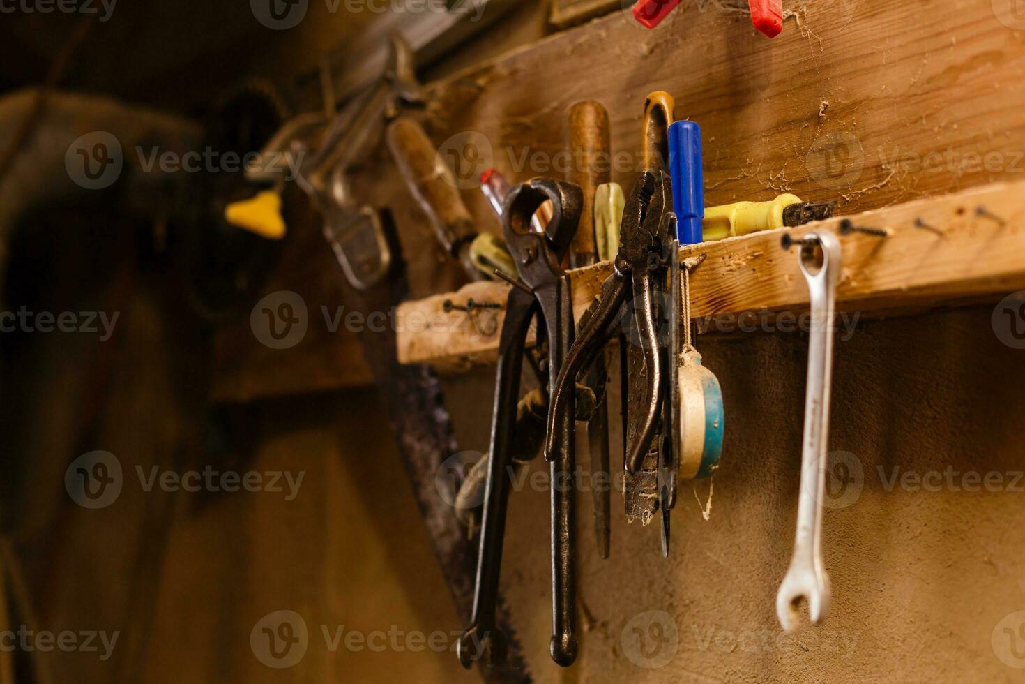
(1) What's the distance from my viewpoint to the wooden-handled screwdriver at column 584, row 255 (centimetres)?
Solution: 55.5 centimetres
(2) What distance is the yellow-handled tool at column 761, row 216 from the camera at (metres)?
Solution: 0.478 metres
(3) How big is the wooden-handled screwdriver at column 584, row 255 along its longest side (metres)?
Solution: 0.243 metres
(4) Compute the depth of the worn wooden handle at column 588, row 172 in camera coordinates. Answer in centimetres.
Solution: 56.1 centimetres
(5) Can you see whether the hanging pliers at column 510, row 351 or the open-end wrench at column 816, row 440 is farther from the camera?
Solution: the hanging pliers
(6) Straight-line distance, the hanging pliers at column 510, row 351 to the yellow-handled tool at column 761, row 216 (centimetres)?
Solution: 14.8 centimetres
